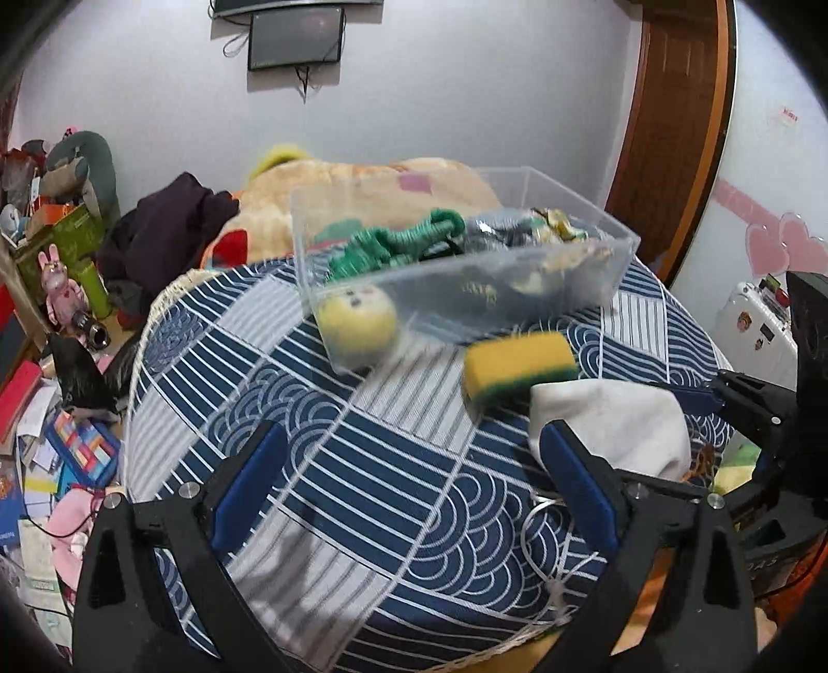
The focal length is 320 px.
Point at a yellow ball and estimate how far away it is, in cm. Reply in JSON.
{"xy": [357, 321], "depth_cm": 17.1}
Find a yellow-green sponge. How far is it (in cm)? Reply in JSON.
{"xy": [498, 367], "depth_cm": 16.3}
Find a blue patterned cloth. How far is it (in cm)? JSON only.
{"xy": [381, 555], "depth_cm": 12.6}
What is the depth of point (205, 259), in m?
0.505
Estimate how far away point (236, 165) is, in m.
1.147
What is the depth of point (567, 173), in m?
1.751
